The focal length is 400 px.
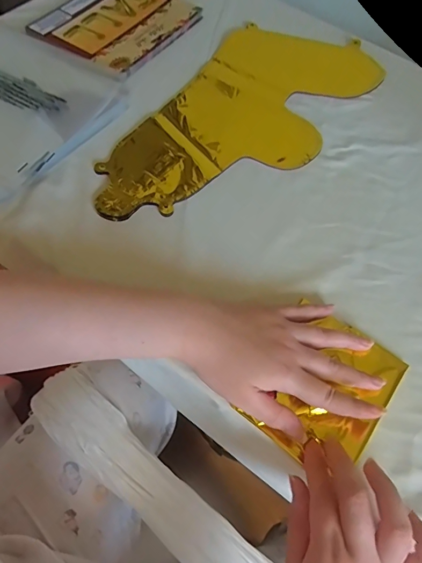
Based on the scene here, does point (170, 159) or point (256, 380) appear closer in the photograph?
point (256, 380)

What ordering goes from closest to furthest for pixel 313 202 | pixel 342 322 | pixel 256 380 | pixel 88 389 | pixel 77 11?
1. pixel 256 380
2. pixel 342 322
3. pixel 313 202
4. pixel 88 389
5. pixel 77 11

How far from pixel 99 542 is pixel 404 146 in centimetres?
60.4

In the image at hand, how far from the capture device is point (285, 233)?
428 mm

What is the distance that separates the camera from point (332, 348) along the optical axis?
1.181 feet

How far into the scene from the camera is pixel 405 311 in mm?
392

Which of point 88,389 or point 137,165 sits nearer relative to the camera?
point 137,165

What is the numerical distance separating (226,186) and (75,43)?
312mm

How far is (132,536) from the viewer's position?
515 millimetres

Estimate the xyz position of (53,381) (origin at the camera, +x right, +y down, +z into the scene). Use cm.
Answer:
(-21.3, 13.5, 54.2)

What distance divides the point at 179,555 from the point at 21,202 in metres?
0.413

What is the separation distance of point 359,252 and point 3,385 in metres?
0.597

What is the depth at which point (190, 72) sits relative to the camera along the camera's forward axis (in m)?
0.561

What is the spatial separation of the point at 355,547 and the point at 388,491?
0.042m

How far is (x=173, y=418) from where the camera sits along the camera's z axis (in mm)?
580

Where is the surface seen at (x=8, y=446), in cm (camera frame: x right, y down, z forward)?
(-24.7, 20.1, 48.8)

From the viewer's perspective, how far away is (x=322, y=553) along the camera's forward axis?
0.271 meters

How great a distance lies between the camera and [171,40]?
575mm

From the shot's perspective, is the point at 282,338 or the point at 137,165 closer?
the point at 282,338

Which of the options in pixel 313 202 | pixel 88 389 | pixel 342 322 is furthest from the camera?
pixel 88 389

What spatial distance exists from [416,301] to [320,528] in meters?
0.231

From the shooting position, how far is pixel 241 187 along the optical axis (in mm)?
457

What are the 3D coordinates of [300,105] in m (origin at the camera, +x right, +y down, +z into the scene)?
(0.118, -0.231, 0.526)
